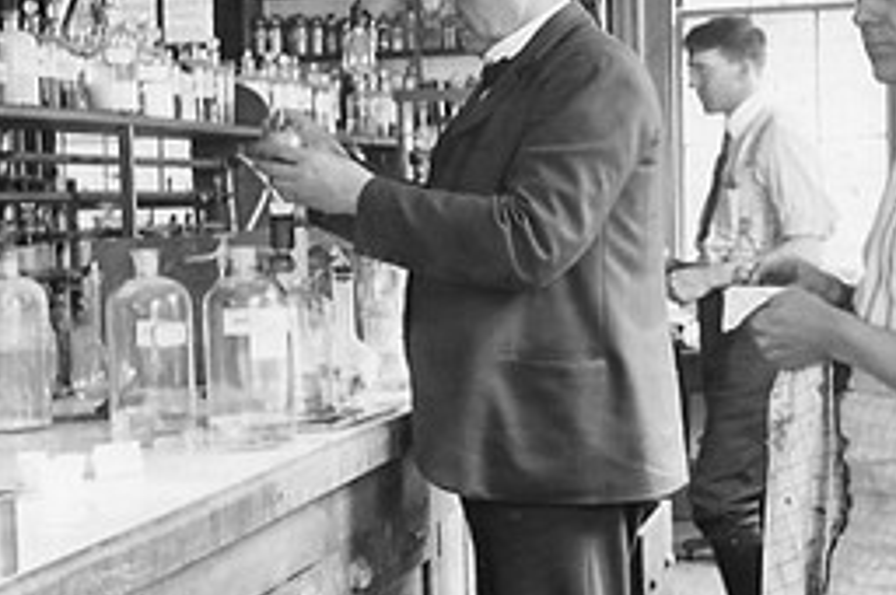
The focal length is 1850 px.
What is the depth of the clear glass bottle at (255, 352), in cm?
289.1
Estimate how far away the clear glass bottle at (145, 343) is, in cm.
294.5
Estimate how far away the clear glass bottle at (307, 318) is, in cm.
307.8
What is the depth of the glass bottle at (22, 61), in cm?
313.9
